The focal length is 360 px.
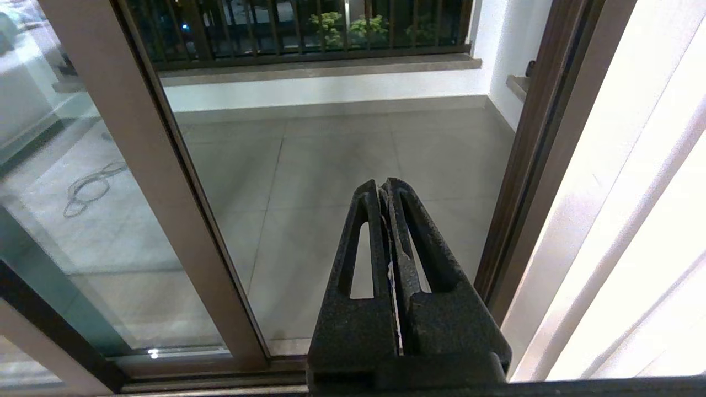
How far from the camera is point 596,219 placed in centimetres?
36.4

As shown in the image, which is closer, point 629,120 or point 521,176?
point 629,120

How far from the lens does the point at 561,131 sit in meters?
0.384

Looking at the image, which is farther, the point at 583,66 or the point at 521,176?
the point at 521,176

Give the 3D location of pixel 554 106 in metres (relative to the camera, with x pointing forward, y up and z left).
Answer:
(0.398, 0.109, -0.232)

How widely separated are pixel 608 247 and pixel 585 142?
4.62 inches

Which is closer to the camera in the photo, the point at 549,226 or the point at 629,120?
the point at 629,120

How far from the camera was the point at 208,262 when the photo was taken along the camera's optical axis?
2.209 ft

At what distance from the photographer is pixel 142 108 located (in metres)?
0.467

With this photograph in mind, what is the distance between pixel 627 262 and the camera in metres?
0.363

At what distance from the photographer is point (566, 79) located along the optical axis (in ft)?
1.214

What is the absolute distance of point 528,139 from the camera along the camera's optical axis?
450mm

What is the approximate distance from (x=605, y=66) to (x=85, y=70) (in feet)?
1.912

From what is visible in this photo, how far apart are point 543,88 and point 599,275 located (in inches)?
8.89

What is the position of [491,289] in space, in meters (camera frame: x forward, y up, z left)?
(0.625, -0.157, -0.249)

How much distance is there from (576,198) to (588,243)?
5.1 cm

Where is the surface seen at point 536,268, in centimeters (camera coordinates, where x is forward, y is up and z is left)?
(47.8, -9.1, -25.3)

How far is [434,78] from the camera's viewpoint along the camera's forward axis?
2045 millimetres

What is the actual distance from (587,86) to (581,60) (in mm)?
27

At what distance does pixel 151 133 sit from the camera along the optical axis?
0.492 meters

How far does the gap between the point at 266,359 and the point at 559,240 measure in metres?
0.802
